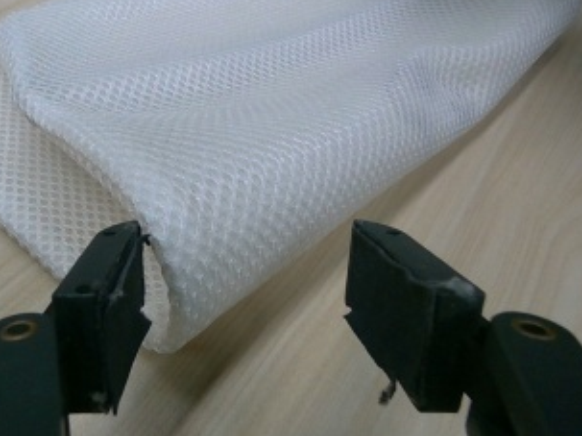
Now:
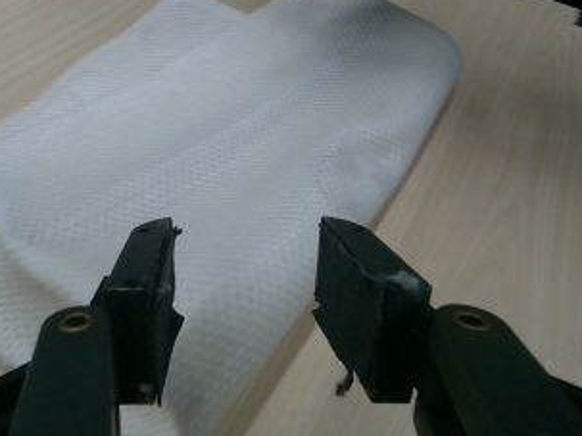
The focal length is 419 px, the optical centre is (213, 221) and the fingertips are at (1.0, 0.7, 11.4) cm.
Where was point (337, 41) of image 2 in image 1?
out of view
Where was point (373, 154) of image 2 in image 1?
[455, 81]
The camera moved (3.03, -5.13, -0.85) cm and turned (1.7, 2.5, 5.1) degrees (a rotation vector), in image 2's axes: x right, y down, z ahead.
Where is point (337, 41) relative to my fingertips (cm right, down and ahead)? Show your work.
Same point in image 1: out of view, so can't triangulate
Estimated depth ≈ 30.6 cm
Right of the camera ≈ 9.1 cm
Down from the camera ≈ -13.3 cm
Offset = (right, down, depth) - fingertips = (9.1, -13.3, 30.6) - (1.0, 0.7, 11.4) = (8.1, -14.0, 19.2) cm
Is that point where the fingertips would close? no
